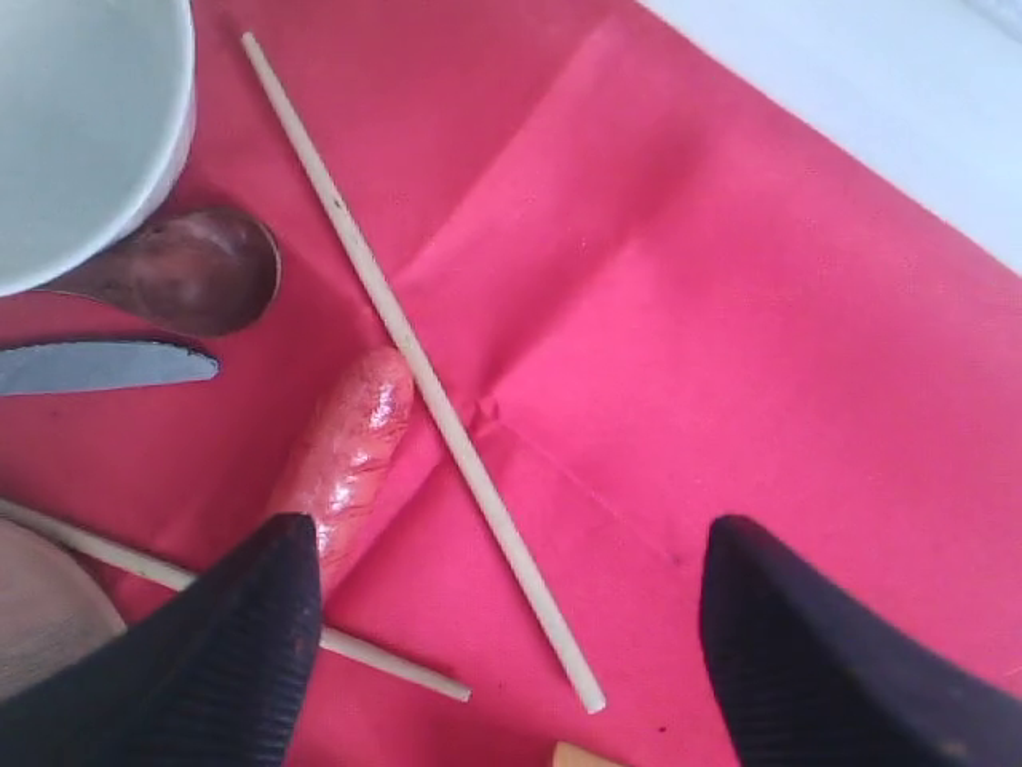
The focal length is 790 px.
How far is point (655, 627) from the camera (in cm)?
24.3
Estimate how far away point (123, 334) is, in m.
0.257
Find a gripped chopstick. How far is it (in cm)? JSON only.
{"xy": [491, 504], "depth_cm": 24.4}
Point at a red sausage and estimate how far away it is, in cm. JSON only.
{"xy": [339, 462], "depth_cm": 22.6}
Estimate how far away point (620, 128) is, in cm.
24.6
